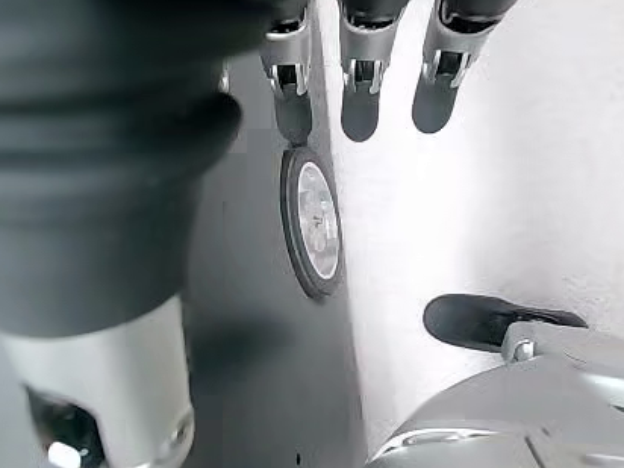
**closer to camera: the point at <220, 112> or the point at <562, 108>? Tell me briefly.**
The point at <220, 112> is in front.

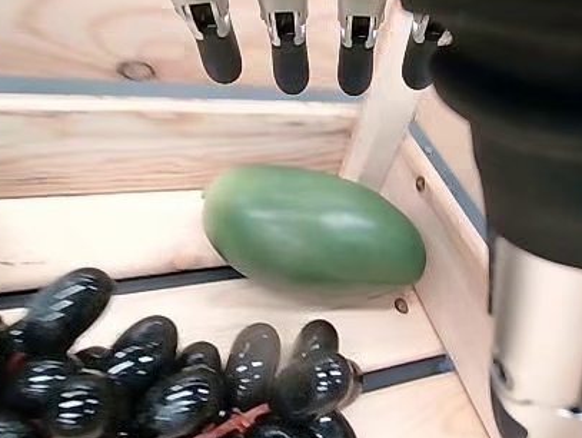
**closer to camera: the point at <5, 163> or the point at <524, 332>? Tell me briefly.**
The point at <524, 332> is in front.

